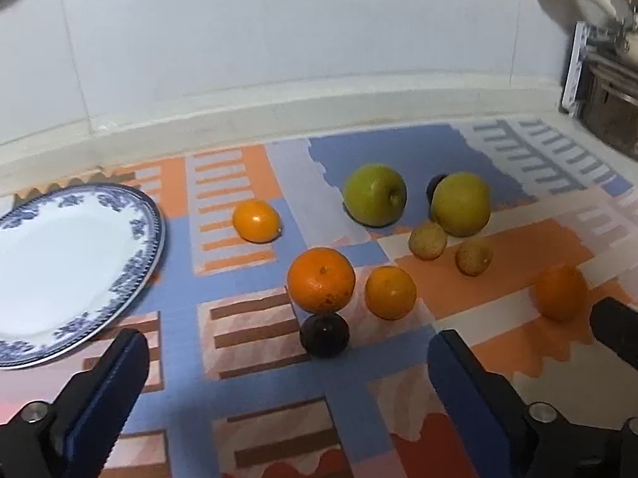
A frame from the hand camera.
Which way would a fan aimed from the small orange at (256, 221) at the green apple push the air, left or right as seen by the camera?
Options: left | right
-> right
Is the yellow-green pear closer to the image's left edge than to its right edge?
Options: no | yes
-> no
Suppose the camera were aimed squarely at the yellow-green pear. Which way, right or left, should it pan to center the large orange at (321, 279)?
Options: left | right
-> left
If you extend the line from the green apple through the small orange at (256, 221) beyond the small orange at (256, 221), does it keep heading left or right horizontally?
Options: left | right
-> left
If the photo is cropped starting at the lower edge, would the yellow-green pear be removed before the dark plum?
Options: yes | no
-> no
